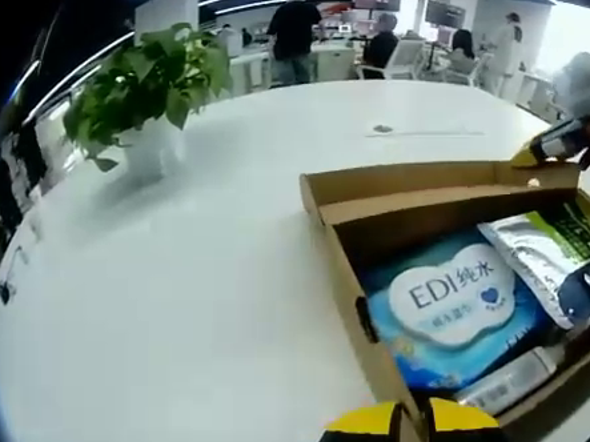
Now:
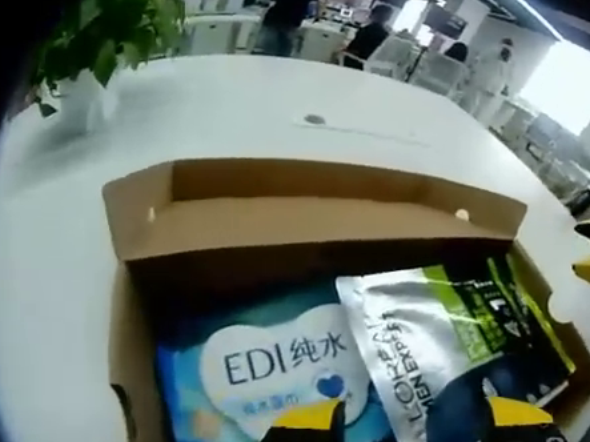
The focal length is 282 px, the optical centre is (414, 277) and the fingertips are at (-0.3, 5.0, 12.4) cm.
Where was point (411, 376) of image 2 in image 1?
[542, 276]
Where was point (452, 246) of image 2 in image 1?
[540, 198]
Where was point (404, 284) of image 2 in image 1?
[518, 223]
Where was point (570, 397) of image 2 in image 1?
out of view
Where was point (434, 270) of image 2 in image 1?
[533, 214]
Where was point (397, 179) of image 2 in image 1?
[476, 167]
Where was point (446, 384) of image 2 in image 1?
[564, 278]
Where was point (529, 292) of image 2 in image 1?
out of view
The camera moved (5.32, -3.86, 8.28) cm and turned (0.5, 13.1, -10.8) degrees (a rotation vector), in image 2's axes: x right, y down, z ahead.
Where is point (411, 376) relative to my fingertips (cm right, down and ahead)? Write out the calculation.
Same point in image 1: (542, 276)
Lens distortion: small
Without the rotation = (542, 276) rotated by (-0.5, -13.1, 10.8) degrees = (469, 295)
Shift in y = 295 - 376 = -81 px
Pixels from centre = 295 - 277 = 18 px
Depth = (focal length * move down - pixels from centre * move ahead) / shift = (282 * (-3.86) - 18 * 8.28) / (-81) = (-1088.52 - 149.04) / (-81) = -1237.56 / (-81) = 15.3 cm
Right of the camera: about -0.1 cm
Down from the camera: about 5.6 cm
Offset = (right, down, depth) - fingertips = (-0.1, 5.6, 15.3) - (-0.3, 5.0, 12.4) = (0.2, 0.6, 2.9) cm
Would the fingertips close on that exact spot? no
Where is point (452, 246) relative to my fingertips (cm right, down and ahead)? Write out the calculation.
Same point in image 1: (540, 198)
Lens distortion: too large to triangulate
Estimated depth: about 21.0 cm
Right of the camera = (x - centre x) * depth / focal length = (452 - 414) * 21.0 / 282 = 2.8 cm
Down from the camera = (y - centre y) * depth / focal length = (246 - 277) * 21.0 / 282 = -2.3 cm
Offset = (right, down, depth) - fingertips = (2.8, -2.3, 21.0) - (-0.3, 5.0, 12.4) = (3.1, -7.3, 8.6) cm
Would the fingertips close on that exact spot? no
